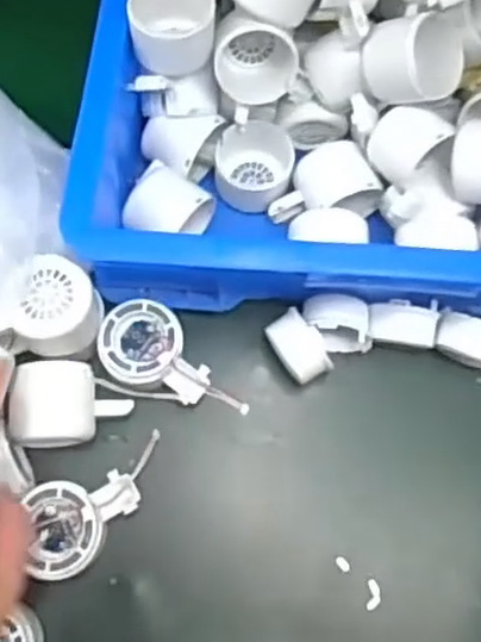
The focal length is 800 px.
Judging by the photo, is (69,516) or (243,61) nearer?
(69,516)

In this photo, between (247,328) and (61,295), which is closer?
(61,295)

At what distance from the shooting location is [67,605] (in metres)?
0.555

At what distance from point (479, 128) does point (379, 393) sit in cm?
20.5

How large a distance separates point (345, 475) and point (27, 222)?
0.939ft

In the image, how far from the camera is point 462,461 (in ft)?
1.958

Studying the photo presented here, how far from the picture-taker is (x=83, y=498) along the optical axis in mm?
536

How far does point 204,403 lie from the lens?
1.923 ft

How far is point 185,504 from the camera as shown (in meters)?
0.573

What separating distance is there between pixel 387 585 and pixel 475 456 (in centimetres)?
11.2

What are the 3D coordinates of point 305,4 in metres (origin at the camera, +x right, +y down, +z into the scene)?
(0.044, -0.215, 0.525)

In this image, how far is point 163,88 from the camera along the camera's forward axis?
56.5cm

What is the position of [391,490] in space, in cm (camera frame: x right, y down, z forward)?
(10.8, 12.0, 58.8)

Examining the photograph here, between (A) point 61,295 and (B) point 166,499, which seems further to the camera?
(B) point 166,499

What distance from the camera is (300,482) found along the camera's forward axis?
1.921 feet

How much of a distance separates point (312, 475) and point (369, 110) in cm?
26.7

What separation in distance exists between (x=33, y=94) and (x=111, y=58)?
26.2 centimetres

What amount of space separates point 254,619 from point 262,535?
5.4 cm

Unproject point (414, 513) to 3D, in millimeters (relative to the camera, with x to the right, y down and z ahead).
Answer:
(124, 136, 587)

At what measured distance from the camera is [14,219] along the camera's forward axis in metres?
0.495

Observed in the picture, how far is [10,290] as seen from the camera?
502mm
